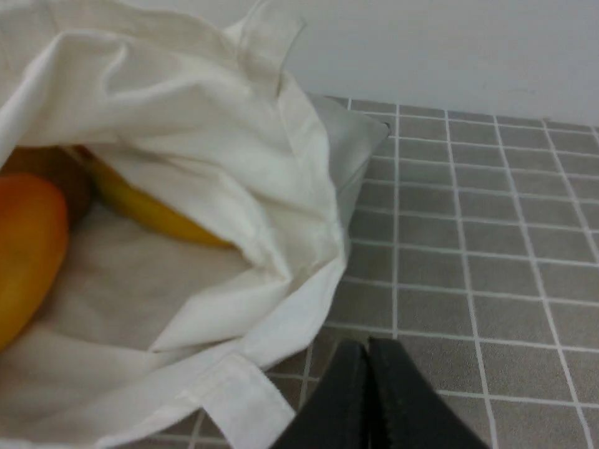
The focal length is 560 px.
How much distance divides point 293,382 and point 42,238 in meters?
0.168

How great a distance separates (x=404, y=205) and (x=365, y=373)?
0.382 m

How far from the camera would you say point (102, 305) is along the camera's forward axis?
1.189 feet

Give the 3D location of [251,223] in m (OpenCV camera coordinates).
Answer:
(-0.028, -0.001, 0.341)

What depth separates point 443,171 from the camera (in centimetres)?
51.0

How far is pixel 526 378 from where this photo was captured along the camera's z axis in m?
0.332

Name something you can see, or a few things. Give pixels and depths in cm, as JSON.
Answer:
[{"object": "bag", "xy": [201, 143], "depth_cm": 35.5}]

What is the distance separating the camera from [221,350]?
297 millimetres

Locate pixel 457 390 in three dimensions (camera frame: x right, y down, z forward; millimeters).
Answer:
(92, 97, 324)

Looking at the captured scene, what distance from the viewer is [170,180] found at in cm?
36.9

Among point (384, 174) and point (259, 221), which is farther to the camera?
point (384, 174)

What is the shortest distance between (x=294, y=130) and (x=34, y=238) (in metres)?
0.161

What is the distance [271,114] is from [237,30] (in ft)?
0.172

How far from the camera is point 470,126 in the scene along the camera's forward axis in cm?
58.0

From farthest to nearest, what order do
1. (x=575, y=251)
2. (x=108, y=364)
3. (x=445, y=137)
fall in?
(x=445, y=137) > (x=575, y=251) > (x=108, y=364)

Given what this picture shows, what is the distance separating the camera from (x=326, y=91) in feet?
2.058

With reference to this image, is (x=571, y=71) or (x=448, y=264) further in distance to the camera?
(x=571, y=71)

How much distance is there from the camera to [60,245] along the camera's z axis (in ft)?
1.175
